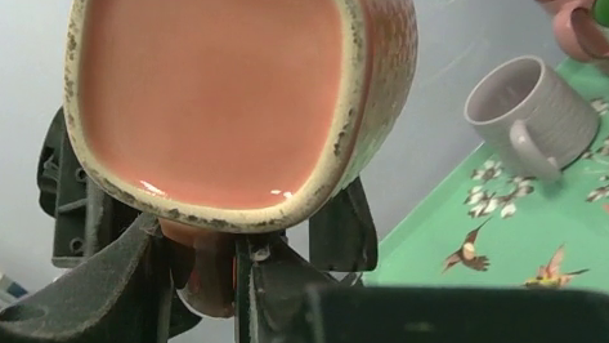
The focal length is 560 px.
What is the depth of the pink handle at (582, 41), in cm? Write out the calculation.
Actual size ≈ 5.8 cm
Opposite edges: (560, 8), (595, 60)
Apparent size = √((595 − 560)² + (60 − 8)²) = 63 px
Depth = focal length × actual size / apparent size = 560 × 5.8 / 63 = 51.6 cm
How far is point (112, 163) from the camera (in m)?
0.095
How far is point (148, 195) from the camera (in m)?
0.096
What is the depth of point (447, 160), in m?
0.736
